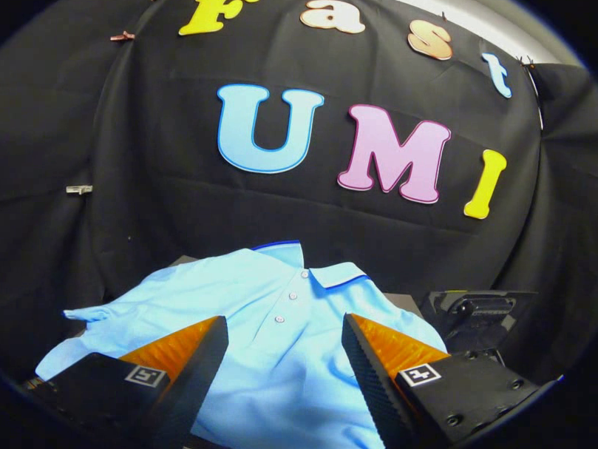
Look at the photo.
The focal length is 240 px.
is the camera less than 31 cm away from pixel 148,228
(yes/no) no
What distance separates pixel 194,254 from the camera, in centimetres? Its depth is about 75.7 cm.
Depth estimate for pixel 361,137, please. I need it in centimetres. 68.0 cm, roughly.
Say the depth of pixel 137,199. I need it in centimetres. About 68.1 cm from the camera.
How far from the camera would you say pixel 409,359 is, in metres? Estimated at 0.085 m.
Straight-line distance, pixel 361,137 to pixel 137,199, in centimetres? Roughly 76.5 cm.
